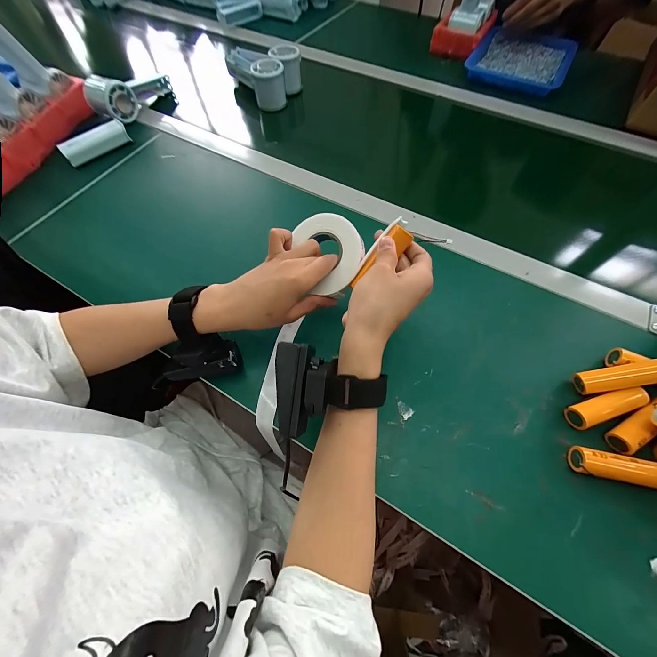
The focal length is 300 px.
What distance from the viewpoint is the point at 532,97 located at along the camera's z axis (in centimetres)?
54.2

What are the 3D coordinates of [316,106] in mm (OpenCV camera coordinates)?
(-31, -600, 807)

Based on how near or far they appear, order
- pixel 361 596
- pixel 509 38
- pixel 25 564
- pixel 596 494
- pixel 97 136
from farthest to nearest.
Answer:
1. pixel 509 38
2. pixel 97 136
3. pixel 596 494
4. pixel 361 596
5. pixel 25 564

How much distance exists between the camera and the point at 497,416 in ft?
0.97

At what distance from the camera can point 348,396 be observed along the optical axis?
0.23m

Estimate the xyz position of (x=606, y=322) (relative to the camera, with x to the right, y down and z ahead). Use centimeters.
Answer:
(30.5, -0.7, 32.8)

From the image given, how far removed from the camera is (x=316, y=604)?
0.20 metres

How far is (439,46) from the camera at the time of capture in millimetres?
626

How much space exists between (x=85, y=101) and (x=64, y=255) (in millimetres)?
281

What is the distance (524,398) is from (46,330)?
0.47 metres

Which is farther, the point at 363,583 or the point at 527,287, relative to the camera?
the point at 527,287

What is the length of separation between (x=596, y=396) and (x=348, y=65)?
74.6 cm

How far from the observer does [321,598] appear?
196 mm

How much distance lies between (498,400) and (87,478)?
0.35 m

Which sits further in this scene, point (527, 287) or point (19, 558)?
point (527, 287)

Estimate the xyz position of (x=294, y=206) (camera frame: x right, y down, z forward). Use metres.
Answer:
(-0.053, -0.190, 0.465)

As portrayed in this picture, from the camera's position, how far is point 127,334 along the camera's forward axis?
295mm

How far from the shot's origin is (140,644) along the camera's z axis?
12.9cm

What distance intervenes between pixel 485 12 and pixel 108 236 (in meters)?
0.82

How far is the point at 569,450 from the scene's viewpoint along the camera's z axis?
27.5cm

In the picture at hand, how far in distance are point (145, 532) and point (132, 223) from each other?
470 mm

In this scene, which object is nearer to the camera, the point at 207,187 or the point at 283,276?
the point at 283,276

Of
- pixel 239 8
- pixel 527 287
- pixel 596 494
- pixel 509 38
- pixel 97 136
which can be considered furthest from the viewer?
pixel 239 8
